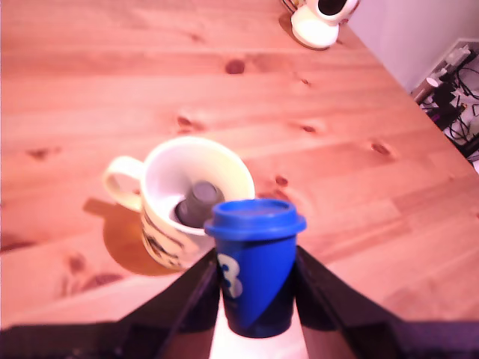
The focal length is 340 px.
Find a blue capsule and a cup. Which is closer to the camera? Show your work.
Blue capsule: at (256, 269), depth ≈ 10.6 cm
Cup: at (181, 195), depth ≈ 31.0 cm
Depths: 10.6 < 31.0
Answer: blue capsule
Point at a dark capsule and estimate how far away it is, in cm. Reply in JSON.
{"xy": [199, 203], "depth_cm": 27.2}
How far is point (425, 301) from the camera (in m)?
0.34
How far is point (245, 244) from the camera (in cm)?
10.4
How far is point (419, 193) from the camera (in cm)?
44.1
